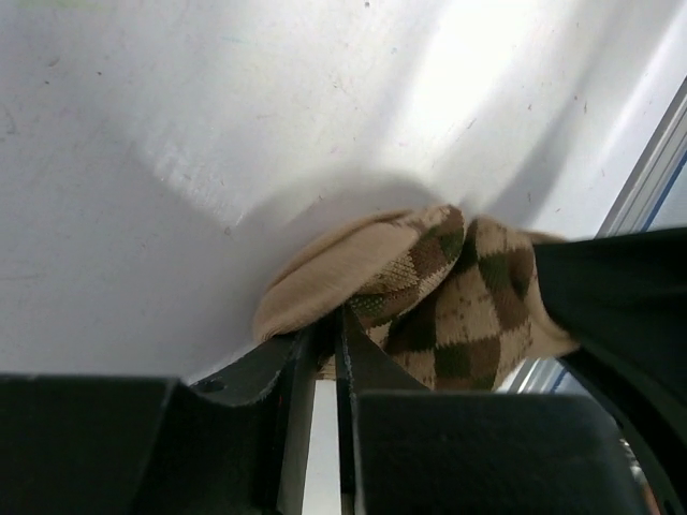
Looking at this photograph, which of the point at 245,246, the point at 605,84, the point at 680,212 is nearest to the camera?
the point at 245,246

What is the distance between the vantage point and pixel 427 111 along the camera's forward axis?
154 mm

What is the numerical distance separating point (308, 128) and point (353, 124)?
0.017 m

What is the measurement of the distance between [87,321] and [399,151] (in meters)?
0.112

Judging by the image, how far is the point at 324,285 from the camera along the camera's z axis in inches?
4.79

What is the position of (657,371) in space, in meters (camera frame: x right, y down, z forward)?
(0.107, 0.038, 0.141)

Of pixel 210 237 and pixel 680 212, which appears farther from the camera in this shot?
pixel 680 212

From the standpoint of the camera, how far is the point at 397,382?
79 mm

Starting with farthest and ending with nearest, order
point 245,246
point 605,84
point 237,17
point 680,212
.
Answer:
point 680,212 → point 605,84 → point 245,246 → point 237,17

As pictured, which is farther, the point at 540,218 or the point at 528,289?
the point at 540,218

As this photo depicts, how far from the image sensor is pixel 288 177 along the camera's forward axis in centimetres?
12.7

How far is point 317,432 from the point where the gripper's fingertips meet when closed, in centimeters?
6.8

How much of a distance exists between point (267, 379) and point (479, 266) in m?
0.118

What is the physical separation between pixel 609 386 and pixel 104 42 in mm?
200

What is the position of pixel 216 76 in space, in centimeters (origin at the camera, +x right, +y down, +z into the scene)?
(-3.1, -4.6, 10.4)

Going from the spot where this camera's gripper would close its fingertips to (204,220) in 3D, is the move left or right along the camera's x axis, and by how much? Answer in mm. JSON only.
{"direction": "left", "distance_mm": 32}

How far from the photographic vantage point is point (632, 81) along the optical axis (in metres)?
0.250

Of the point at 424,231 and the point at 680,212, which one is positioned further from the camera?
the point at 680,212

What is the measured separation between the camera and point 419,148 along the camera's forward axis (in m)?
0.158

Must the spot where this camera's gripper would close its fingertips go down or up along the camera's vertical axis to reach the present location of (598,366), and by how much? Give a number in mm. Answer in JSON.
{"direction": "down", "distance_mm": 25}

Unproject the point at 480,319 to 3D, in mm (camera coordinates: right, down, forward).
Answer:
(54, 23, 165)

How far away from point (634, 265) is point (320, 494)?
0.172m

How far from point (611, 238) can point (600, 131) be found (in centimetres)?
11.9

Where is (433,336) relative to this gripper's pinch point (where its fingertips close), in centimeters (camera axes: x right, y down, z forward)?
(4.4, 1.4, 2.4)

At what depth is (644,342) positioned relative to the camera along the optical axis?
14.7 centimetres

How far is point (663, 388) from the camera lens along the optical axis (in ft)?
0.450

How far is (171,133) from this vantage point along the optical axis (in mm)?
103
